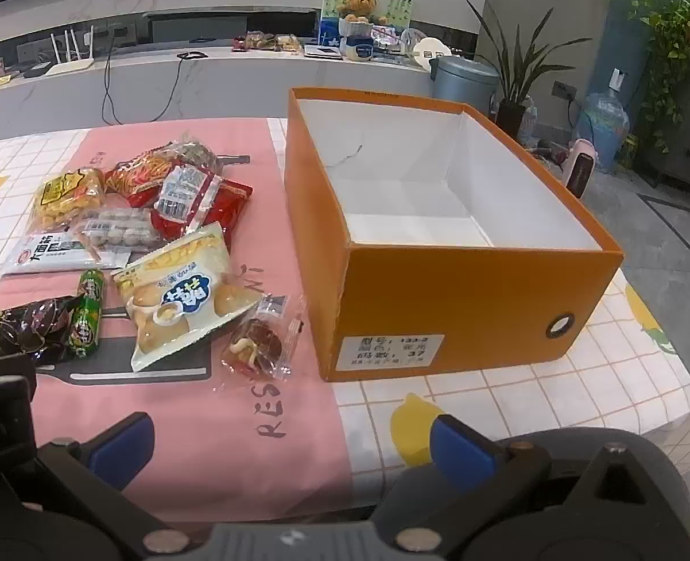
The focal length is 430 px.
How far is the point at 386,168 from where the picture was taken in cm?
53.9

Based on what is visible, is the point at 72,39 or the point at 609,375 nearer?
the point at 609,375

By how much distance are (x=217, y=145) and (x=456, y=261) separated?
0.458 meters

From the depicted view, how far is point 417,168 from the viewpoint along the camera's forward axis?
54.7cm

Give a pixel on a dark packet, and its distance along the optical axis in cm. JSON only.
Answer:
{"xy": [14, 330], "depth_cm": 26.0}

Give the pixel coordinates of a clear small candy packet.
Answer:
(263, 342)

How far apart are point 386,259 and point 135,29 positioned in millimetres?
1955

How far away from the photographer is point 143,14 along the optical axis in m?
1.489

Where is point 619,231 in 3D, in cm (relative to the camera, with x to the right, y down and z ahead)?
(118.0, -22.9, 156.1)

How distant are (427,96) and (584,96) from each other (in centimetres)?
120.0

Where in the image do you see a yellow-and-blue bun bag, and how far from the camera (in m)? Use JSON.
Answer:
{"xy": [184, 293], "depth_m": 0.300}

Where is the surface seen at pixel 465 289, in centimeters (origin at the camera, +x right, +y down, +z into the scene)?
(7.6, 0.5, 26.3)

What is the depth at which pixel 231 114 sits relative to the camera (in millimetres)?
1622

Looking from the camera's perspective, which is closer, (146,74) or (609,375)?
(609,375)

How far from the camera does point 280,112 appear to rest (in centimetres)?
165.9

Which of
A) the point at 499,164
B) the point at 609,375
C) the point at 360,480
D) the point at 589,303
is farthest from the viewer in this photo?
the point at 499,164

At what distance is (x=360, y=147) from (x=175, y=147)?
0.222 m

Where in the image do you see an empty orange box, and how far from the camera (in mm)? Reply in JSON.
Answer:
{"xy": [444, 296], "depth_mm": 263}

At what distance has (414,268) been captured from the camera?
24.4 cm

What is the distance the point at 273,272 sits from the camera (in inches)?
15.19

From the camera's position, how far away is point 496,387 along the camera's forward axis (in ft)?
1.058
